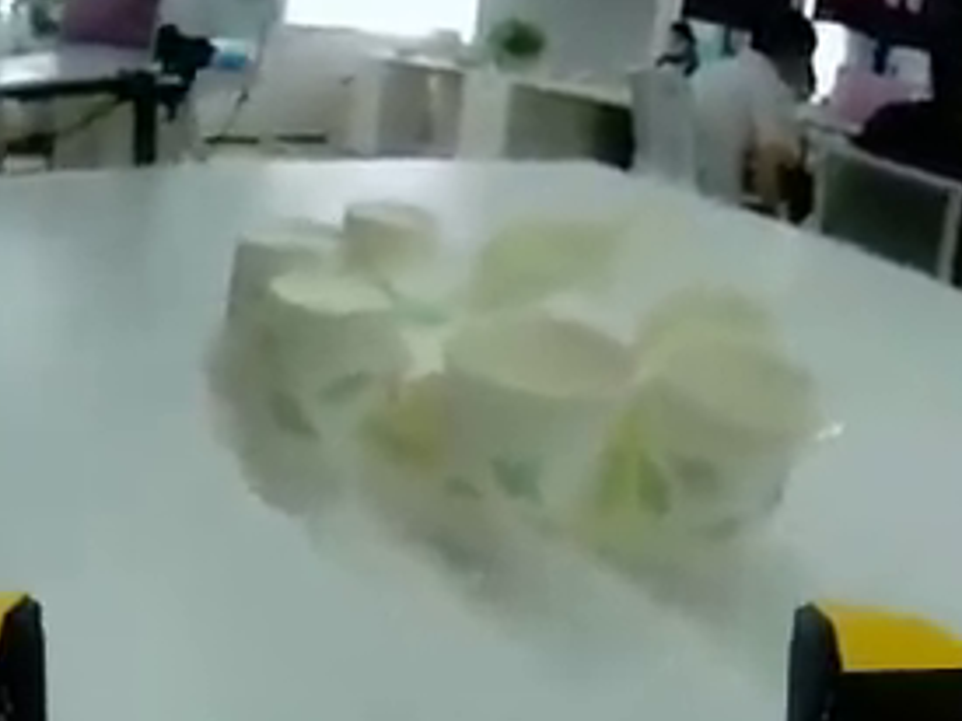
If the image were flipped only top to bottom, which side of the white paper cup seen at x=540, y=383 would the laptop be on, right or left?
Left
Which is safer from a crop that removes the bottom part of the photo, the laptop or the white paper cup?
The laptop
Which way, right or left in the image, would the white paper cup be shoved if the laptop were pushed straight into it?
Right
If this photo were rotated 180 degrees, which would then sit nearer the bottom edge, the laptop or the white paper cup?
The laptop
